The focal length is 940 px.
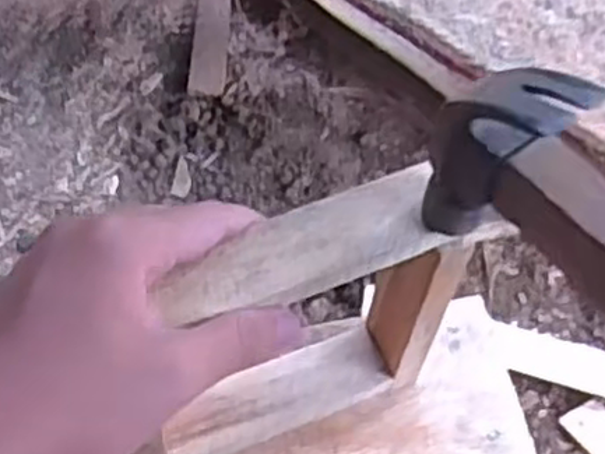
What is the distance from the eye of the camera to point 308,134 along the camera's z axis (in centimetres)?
68.0

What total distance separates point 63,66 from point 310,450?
0.39 metres

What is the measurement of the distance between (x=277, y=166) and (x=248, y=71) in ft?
0.27

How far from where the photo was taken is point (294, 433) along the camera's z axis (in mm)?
470

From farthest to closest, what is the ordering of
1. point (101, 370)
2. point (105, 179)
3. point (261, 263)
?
point (105, 179) > point (261, 263) > point (101, 370)

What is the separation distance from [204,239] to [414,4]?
316 mm

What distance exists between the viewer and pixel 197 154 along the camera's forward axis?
0.68 metres

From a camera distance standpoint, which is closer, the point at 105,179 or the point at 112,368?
the point at 112,368

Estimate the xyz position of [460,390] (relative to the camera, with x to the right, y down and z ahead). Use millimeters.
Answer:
(81, 84, 491)

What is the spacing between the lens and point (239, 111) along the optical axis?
688 mm

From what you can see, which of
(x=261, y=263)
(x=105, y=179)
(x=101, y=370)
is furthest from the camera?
(x=105, y=179)

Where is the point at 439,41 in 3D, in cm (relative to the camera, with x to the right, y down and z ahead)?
(8.5, -11.6, 60.1)

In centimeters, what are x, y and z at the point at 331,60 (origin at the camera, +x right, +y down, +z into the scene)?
(2.1, -12.3, 70.5)

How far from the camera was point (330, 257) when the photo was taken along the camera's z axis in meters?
0.35

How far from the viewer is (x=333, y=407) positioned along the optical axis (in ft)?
1.52

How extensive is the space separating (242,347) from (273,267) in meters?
0.04

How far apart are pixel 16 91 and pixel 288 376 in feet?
1.19

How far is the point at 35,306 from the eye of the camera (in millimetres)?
302

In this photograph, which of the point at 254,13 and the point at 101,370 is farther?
the point at 254,13

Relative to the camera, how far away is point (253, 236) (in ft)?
1.15

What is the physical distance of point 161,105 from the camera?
69.2 cm

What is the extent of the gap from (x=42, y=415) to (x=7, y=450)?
1.4cm

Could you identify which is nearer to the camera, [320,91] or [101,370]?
[101,370]
